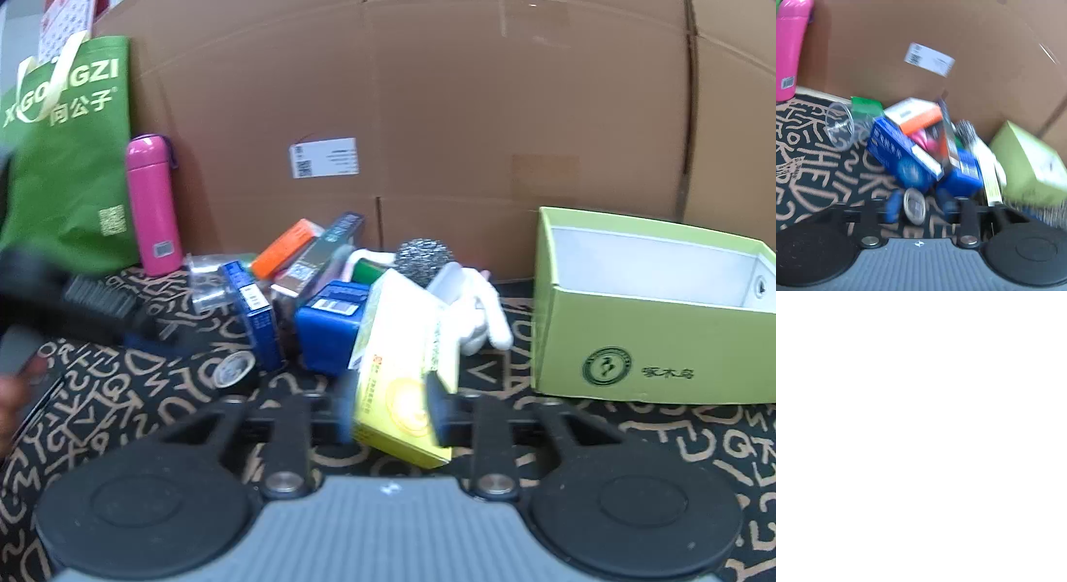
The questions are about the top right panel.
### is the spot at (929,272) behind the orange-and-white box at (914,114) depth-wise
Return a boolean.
False

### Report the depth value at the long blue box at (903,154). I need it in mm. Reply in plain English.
Along the camera's viewing axis, the long blue box at (903,154) is 212 millimetres out.

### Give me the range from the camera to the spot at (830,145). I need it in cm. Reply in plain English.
The depth of the spot at (830,145) is 21.7 centimetres.

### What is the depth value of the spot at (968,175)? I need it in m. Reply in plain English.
The distance between the lens and the spot at (968,175) is 0.220 metres.

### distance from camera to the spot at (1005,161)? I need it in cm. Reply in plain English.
The spot at (1005,161) appears at a camera distance of 33.1 centimetres.

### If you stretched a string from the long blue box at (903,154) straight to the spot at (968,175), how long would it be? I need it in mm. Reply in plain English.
The straight-line distance between the long blue box at (903,154) and the spot at (968,175) is 92 millimetres.

